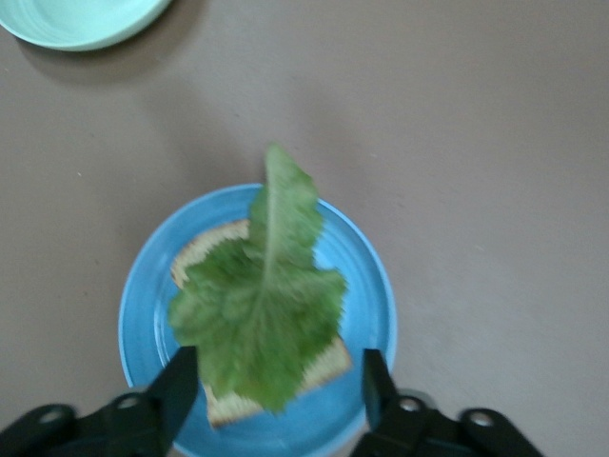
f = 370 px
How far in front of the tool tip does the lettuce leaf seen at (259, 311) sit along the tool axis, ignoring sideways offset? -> It's 8.4 cm.
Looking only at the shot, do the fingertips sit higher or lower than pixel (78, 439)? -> The fingertips are higher in the shot.
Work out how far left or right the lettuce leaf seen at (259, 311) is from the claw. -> Around 2.0 cm left.
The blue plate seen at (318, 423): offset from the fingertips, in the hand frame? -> 1.9 cm right, 8.3 cm down and 7.9 cm forward in the gripper frame.
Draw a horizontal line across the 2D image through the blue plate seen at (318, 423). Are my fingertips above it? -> Yes.
